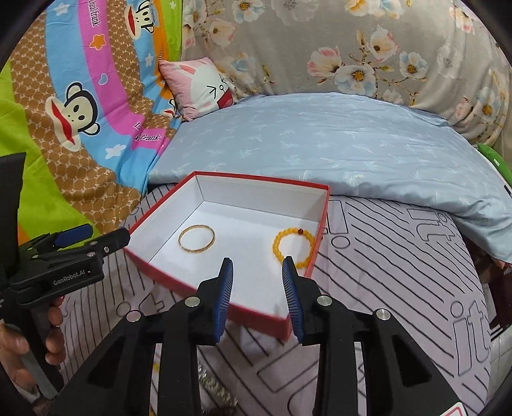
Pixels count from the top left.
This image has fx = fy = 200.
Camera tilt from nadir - 51 degrees
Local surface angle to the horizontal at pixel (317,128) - 1 degree
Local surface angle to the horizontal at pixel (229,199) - 87 degrees
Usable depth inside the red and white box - 2.4 in
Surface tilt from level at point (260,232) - 2 degrees
